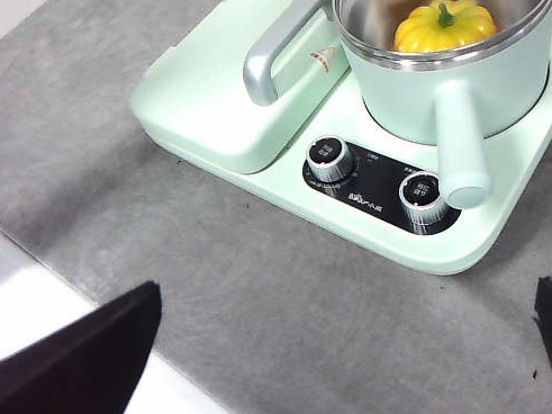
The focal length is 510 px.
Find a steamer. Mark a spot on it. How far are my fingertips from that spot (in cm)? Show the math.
Where the fingertips would meet: at (351, 296), depth ≈ 12.3 cm
Steamer: at (462, 88), depth ≈ 33.4 cm
Forward = object depth - fingertip depth = 33.4 - 12.3 = 21.1 cm
Right of the fingertips ≈ 7.5 cm
Down from the fingertips ≈ -8.7 cm
Straight-line distance = sqrt(forward^2 + right^2 + down^2) = sqrt(21.1^2 + 7.5^2 + (-8.7)^2) = 24.0 cm
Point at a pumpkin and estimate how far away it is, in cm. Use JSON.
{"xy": [445, 25], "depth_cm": 38.5}
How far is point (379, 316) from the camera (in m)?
0.382
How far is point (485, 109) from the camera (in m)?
0.357
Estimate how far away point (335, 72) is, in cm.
45.0
